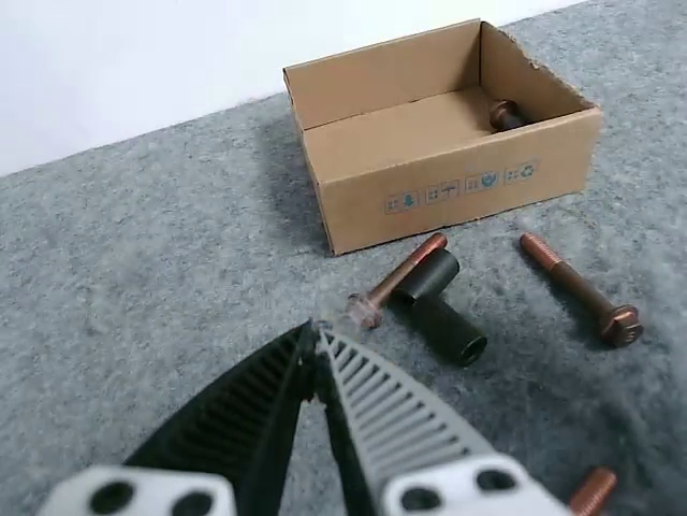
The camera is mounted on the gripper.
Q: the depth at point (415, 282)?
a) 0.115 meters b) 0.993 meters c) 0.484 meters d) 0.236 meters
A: d
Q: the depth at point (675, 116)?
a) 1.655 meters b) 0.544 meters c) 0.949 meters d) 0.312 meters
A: d
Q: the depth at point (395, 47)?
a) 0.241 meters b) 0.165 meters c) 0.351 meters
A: c
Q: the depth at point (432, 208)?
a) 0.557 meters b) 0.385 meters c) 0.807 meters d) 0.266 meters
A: d
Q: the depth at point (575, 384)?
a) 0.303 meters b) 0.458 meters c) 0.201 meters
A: c
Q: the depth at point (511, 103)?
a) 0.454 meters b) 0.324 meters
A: b
